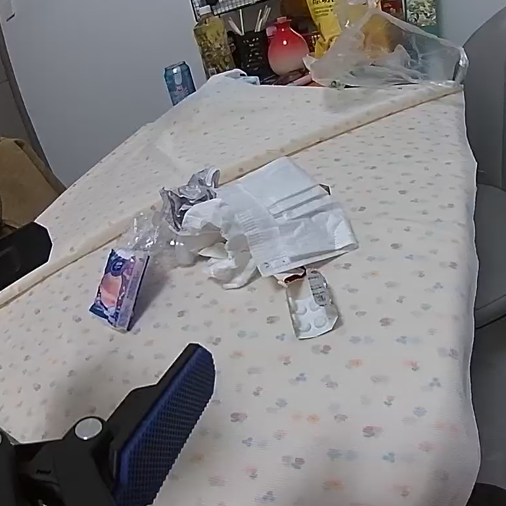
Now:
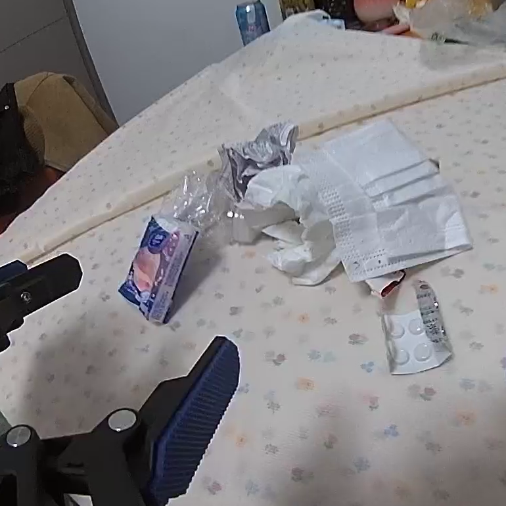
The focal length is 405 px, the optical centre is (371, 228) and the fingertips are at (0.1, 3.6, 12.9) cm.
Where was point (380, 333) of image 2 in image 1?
[288, 313]
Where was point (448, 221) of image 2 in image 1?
[336, 228]
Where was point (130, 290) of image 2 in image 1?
[98, 308]
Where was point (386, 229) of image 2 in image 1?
[287, 237]
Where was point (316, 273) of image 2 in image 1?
[240, 277]
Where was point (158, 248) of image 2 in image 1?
[119, 271]
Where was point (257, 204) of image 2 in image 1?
[192, 228]
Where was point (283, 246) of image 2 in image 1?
[214, 261]
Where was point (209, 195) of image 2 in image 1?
[155, 229]
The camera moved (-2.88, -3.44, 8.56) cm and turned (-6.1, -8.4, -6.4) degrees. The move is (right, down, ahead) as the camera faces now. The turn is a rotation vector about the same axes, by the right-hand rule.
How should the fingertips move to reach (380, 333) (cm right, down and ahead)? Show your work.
In image 1: (288, 313)
Lens distortion: small
Without the rotation = (288, 313) rotated by (6.1, 8.4, 6.4) degrees = (343, 261)
Parallax in y = 261 − 333 = -72 px
Pixels from centre = 261 − 228 = 33 px
Depth = (focal length × move down − pixels from centre × move ahead) / parallax = (405 × (-3.44) − 33 × 8.56) / (-72) = (-1393.2 − 282.48) / (-72) = -1675.68 / (-72) = 23.3 cm
Right of the camera ≈ 0.5 cm
Down from the camera ≈ 6.2 cm
From the fingertips = (right, down, depth) − fingertips = (0.5, 6.2, 23.3) − (0.1, 3.6, 12.9) = (0.4, 2.6, 10.4) cm
Between the fingers? no
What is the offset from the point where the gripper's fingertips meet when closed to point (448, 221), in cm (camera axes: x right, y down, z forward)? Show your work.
In image 1: (336, 228)
Lens distortion: small
Without the rotation = (336, 228) rotated by (6.1, 8.4, 6.4) degrees = (398, 184)
Parallax in x = 398 − 448 = -50 px
Pixels from centre = 398 − 371 = 27 px
Depth = (focal length × move right − pixels from centre × move ahead) / parallax = (405 × (-2.88) − 27 × 8.56) / (-50) = (-1166.4 − 231.12) / (-50) = -1397.52 / (-50) = 28.0 cm
Right of the camera = (x − centre x) × depth / focal length = (448 − 371) × 28.0 / 405 = 5.3 cm
Down from the camera = (y − centre y) × depth / focal length = (221 − 228) × 28.0 / 405 = -0.5 cm
From the fingertips = (right, down, depth) − fingertips = (5.3, -0.5, 28.0) − (0.1, 3.6, 12.9) = (5.2, -4.1, 15.1) cm
Between the fingers? no
